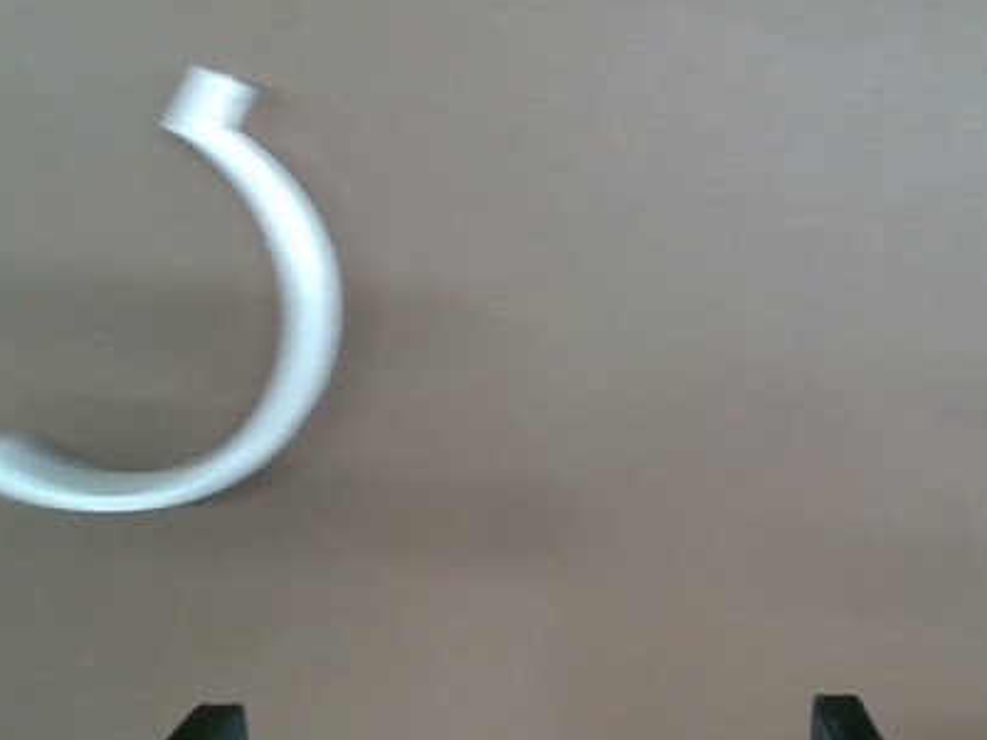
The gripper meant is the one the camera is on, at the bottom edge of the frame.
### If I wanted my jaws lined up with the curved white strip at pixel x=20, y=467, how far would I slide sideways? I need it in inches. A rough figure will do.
Around 8 inches to the left.

